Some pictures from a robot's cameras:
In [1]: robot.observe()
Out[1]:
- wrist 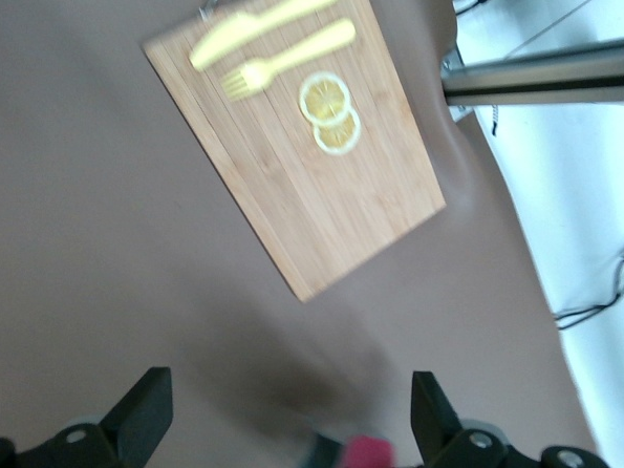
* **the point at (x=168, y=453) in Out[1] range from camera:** 520 mm
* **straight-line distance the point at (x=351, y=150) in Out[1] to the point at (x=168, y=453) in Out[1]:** 451 mm
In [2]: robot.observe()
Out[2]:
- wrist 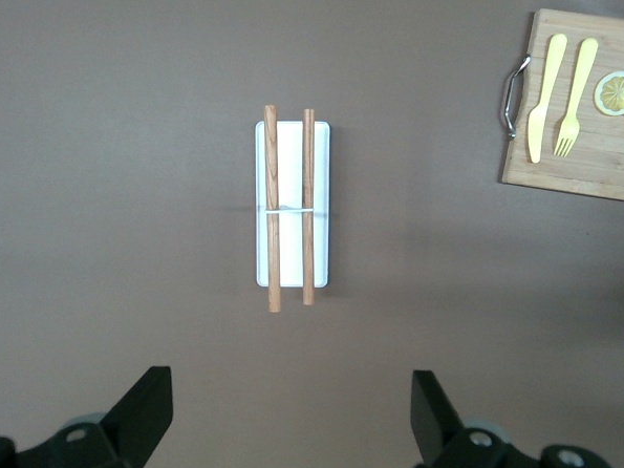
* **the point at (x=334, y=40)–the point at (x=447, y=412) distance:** 564 mm
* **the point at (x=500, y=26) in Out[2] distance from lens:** 569 mm
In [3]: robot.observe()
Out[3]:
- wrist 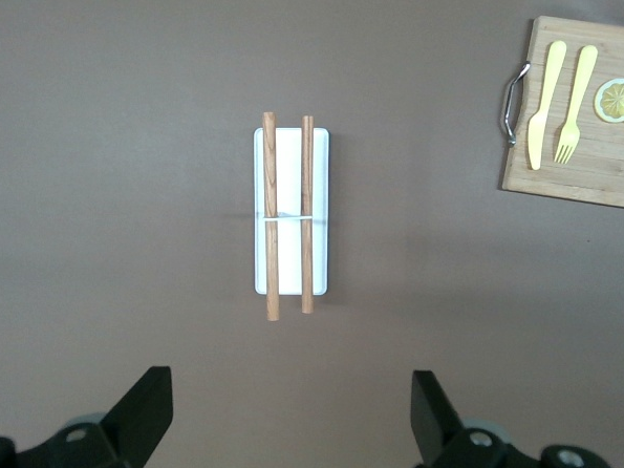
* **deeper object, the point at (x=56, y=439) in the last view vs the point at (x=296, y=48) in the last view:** The point at (x=296, y=48) in the last view
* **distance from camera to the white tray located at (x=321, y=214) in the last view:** 588 mm
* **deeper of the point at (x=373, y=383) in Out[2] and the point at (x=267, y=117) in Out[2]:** The point at (x=373, y=383) in Out[2]
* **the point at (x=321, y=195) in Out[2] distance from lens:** 589 mm
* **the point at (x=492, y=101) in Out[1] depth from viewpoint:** 455 mm
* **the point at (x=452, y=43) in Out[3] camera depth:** 571 mm
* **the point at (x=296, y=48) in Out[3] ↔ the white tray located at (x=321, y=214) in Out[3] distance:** 237 mm
